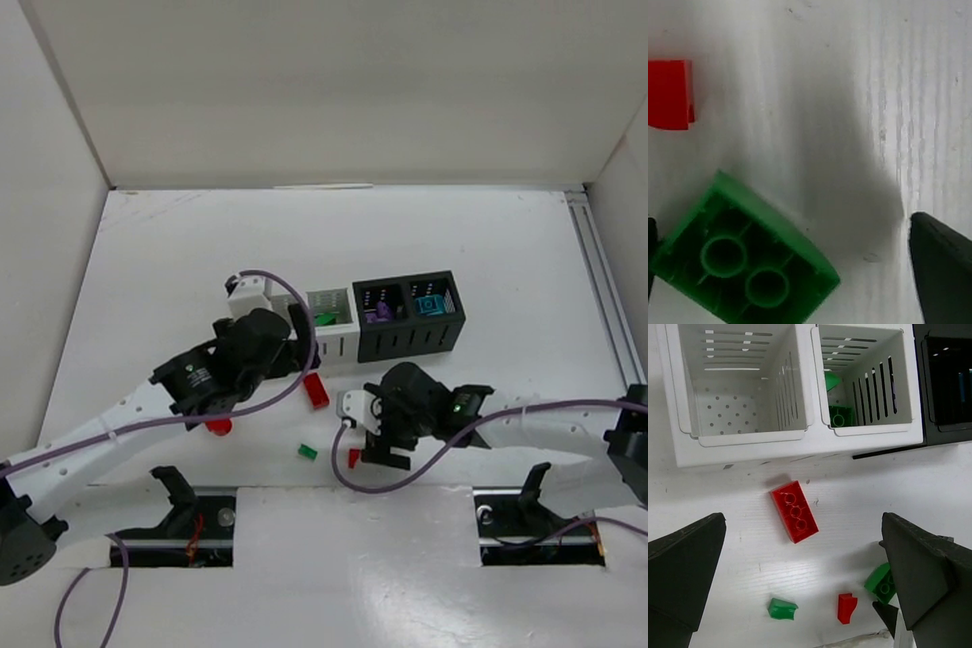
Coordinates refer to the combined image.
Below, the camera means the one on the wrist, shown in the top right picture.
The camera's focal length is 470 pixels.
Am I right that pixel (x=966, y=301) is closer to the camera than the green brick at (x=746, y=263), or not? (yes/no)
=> Yes.
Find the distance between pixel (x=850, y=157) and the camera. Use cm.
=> Estimated at 15.3 centimetres.
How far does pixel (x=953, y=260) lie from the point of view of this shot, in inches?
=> Roughly 4.2 inches from the viewpoint.
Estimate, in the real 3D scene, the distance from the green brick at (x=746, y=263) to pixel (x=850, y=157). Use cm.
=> Best guess: 4.9 centimetres.
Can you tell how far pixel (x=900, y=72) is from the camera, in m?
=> 0.148 metres.
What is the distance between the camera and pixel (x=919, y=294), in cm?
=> Its depth is about 13.9 centimetres.
